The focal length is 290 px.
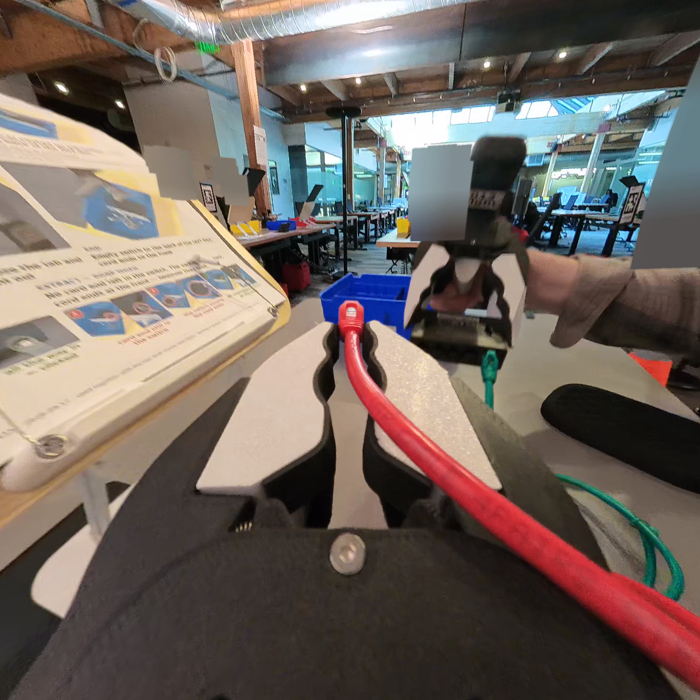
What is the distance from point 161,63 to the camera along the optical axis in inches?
164.89

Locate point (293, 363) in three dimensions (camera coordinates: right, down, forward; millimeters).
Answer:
(-19, 5, 100)

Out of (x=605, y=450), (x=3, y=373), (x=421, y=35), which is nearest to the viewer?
(x=3, y=373)

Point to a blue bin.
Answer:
(363, 299)

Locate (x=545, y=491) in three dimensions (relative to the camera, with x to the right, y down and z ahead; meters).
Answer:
(0.041, 0.030, 0.062)

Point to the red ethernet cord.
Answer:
[416, 435]

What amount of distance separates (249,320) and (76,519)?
0.874ft

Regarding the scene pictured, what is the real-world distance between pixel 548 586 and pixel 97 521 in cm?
29.5

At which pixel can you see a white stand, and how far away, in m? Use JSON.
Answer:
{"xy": [95, 500], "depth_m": 0.205}

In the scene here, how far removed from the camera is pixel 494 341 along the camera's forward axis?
266 millimetres

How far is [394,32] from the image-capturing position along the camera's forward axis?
10.872ft

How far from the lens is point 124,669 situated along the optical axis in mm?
38

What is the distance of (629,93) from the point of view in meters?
4.874

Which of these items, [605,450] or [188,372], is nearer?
[188,372]

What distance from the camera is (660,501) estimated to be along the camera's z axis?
0.968 feet

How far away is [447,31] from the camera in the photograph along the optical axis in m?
3.181

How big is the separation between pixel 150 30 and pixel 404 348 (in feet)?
19.883

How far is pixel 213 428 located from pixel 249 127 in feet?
16.636

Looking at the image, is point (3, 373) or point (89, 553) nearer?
point (3, 373)

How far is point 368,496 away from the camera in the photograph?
30.6 centimetres
